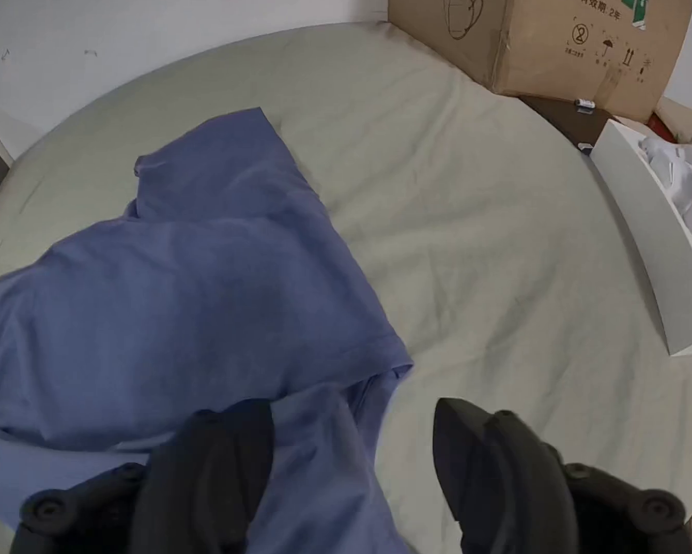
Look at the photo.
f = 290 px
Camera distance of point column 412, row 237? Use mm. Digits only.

219

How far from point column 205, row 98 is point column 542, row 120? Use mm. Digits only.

528

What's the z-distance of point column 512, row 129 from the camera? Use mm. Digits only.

306

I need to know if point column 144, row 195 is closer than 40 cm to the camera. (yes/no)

yes

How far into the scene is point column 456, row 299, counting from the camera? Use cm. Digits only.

19.2

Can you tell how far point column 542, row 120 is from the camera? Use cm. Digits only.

32.6

